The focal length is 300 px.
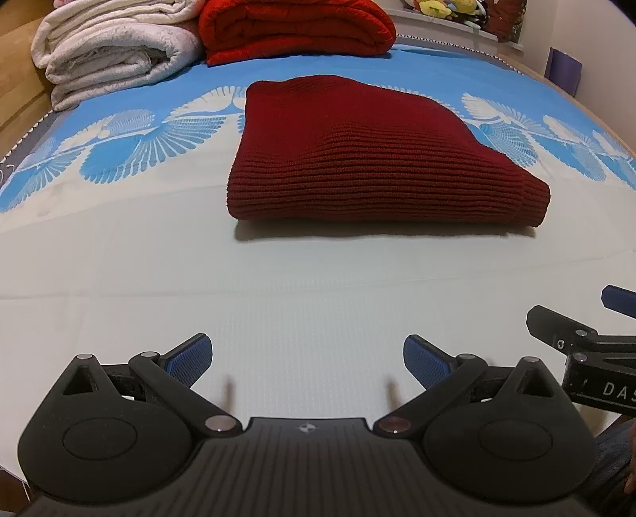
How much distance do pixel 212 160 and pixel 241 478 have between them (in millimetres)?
384

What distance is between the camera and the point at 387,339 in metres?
0.221

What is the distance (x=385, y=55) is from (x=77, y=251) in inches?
38.49

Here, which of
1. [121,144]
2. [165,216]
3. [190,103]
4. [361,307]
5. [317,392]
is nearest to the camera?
[317,392]

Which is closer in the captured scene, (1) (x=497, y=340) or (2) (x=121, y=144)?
(1) (x=497, y=340)

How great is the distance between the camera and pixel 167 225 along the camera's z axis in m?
0.293

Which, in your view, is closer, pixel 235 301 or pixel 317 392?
pixel 317 392

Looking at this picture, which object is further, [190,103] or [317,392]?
[190,103]

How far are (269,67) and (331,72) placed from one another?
0.552 feet

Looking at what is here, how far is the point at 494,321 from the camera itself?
225 millimetres

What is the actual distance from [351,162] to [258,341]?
0.165 m

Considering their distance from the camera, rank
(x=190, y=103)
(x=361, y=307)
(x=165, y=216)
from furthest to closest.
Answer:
(x=190, y=103)
(x=165, y=216)
(x=361, y=307)

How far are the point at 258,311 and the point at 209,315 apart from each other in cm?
4.2

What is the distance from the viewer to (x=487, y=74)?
0.750 m

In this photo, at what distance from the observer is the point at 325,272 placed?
0.258m

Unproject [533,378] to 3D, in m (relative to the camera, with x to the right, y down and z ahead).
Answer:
(0.076, 0.038, 0.074)

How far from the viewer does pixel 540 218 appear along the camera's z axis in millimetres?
264

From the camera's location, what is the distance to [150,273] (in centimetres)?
25.5

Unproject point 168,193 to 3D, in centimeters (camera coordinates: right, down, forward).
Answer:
(-17.3, -8.7, 32.4)

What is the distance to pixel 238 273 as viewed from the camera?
258mm

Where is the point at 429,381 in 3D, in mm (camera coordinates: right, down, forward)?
(50, 49, 112)

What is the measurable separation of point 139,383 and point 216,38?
0.898 meters

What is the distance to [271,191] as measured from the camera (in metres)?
0.248
